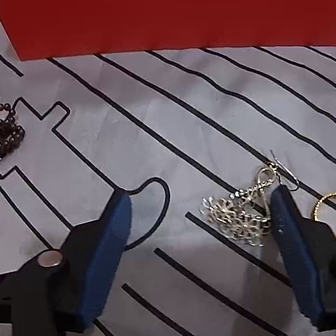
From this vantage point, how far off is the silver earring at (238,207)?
About 12.7 cm.
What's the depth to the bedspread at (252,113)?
About 14.4 cm.
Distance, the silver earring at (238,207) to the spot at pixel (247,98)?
About 5.3 cm.
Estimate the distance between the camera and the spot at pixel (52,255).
About 8.4 cm.
